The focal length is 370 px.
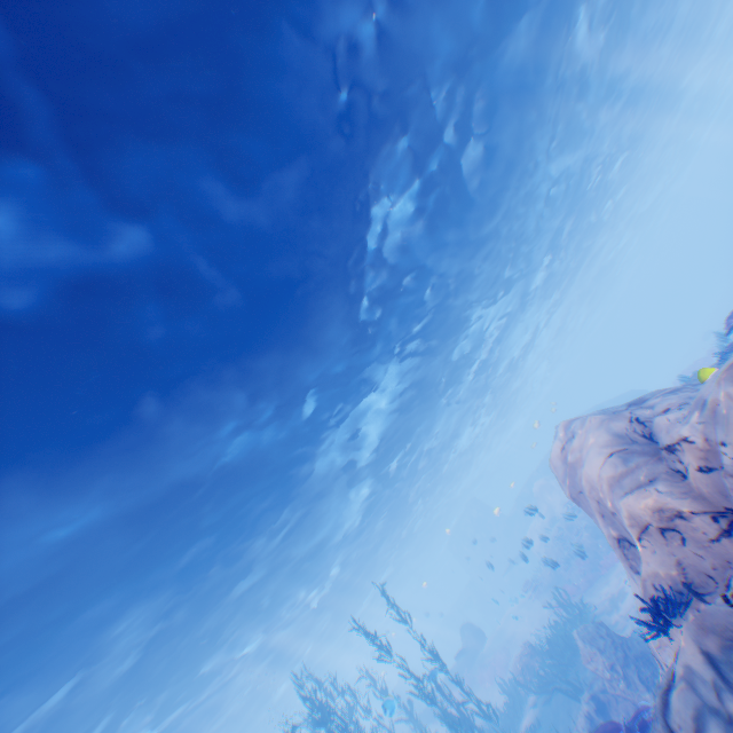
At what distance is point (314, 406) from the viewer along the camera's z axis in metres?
13.6

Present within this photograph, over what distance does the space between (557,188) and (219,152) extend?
65.1 ft

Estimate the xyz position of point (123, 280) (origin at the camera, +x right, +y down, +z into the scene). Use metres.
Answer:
(-4.55, -1.62, 6.85)

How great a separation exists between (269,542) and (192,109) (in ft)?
52.8

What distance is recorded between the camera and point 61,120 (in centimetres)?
524

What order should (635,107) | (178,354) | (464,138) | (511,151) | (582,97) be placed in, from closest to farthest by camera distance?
(178,354) → (464,138) → (511,151) → (582,97) → (635,107)

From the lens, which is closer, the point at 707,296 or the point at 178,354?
the point at 178,354

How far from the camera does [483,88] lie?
11.6 meters

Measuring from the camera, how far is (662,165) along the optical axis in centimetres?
3900

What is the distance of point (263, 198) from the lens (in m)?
8.08

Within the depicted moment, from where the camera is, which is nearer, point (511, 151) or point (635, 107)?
point (511, 151)

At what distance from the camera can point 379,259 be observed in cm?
1210

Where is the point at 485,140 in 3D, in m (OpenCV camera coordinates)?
(4.22, -8.06, 13.06)

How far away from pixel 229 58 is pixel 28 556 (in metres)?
11.1

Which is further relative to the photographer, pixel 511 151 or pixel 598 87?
pixel 598 87

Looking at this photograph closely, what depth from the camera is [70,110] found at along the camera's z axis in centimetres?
526

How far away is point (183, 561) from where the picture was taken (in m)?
12.6

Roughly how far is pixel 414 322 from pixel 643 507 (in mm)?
11616

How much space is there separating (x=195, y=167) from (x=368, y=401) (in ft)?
38.2

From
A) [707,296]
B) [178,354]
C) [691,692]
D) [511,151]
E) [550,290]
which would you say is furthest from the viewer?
[707,296]

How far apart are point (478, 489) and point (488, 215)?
57.8 m

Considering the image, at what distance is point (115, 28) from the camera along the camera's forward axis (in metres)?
5.17

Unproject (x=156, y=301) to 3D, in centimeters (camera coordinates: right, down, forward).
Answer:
(-430, -132, 750)
